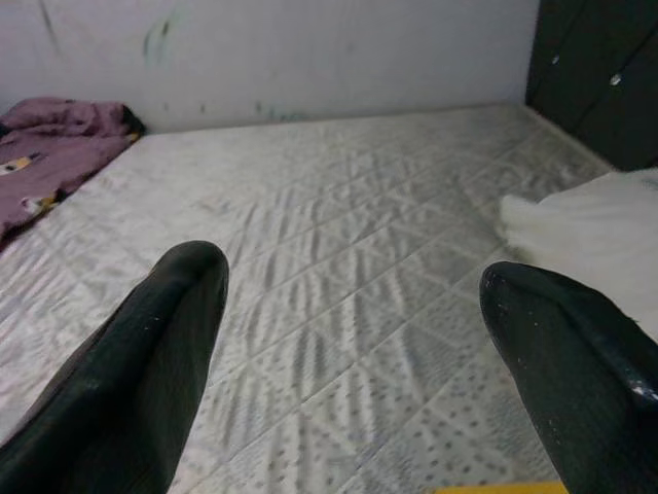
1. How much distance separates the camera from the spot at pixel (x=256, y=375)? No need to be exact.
The spot at pixel (x=256, y=375) sits about 0.53 metres away.
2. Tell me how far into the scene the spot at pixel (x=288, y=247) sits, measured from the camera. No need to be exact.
About 0.76 metres.
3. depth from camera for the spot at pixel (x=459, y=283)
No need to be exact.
Somewhere near 0.64 metres.
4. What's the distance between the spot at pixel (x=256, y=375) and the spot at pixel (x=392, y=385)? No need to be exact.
Just about 0.17 metres.
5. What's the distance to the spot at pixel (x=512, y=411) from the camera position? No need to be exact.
The spot at pixel (x=512, y=411) sits about 0.46 metres away.
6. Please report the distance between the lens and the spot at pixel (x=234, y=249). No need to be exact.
0.77 metres or so.
